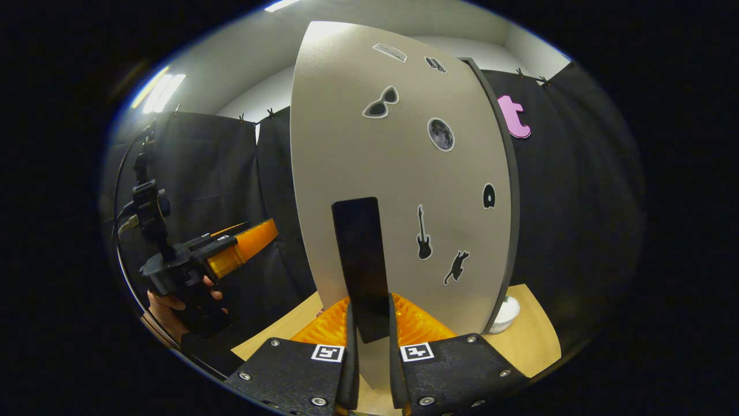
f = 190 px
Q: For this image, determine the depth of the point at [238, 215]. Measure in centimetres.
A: 89.8
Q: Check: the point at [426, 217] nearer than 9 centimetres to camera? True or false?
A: false
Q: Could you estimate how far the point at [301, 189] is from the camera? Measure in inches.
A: 4.5
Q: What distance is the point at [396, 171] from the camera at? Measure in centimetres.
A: 13.9
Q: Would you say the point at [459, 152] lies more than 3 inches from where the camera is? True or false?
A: true
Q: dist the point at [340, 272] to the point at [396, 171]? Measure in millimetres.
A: 95
